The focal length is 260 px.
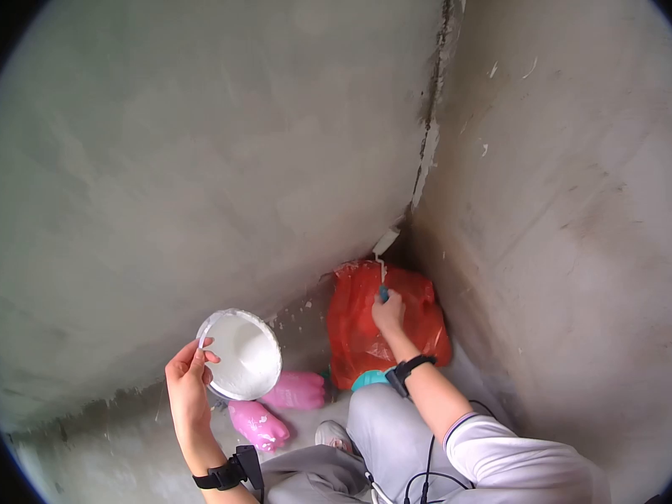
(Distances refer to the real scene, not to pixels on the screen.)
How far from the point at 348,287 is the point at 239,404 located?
1.793ft

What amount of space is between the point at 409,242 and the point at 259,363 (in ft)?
1.891

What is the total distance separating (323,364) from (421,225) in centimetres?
56.3

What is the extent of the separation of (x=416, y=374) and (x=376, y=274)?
15.26 inches

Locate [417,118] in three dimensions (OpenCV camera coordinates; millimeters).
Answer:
(153, -257, 429)

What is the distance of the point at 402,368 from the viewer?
1.506 feet

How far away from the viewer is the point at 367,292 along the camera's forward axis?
2.533 feet

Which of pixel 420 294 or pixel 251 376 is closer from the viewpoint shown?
pixel 251 376

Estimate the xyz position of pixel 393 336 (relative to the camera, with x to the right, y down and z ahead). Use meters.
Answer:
(0.118, 0.176, 0.505)

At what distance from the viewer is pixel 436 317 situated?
27.95 inches

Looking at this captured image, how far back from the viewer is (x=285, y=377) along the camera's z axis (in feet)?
2.338

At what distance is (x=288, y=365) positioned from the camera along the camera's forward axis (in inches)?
33.87

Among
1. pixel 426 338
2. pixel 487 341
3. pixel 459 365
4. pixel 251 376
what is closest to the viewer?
pixel 251 376

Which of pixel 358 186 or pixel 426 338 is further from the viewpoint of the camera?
pixel 426 338

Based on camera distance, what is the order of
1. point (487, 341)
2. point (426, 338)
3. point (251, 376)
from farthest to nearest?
1. point (426, 338)
2. point (487, 341)
3. point (251, 376)

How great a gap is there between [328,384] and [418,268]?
491 millimetres

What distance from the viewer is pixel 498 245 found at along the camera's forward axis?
1.402 feet

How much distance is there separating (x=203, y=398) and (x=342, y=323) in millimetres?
552

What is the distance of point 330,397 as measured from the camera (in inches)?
29.48

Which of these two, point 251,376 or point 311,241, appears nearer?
point 251,376

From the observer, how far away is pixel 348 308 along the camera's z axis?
0.779 metres

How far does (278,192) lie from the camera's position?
0.440 meters

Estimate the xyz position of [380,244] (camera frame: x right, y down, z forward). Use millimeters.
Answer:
(137, -24, 788)
